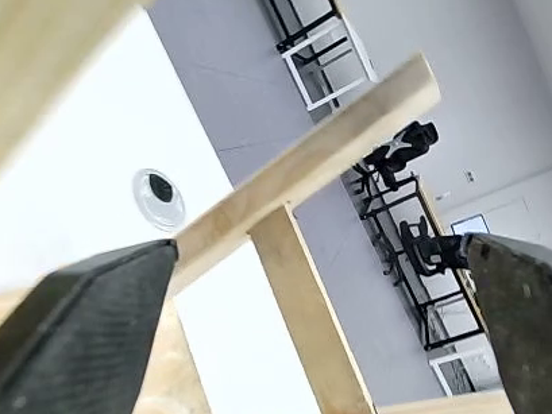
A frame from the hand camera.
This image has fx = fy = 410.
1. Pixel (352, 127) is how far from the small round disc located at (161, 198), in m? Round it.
Just about 0.21 metres.
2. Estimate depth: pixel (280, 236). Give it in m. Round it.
Estimated at 0.20 metres.
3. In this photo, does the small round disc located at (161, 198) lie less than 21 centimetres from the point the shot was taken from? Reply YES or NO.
NO
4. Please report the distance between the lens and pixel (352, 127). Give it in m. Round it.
Somewhere near 0.18 metres.
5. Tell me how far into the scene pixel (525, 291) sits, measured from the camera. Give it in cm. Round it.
I'd estimate 7 centimetres.
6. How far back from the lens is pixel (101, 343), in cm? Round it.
It's 7 centimetres away.
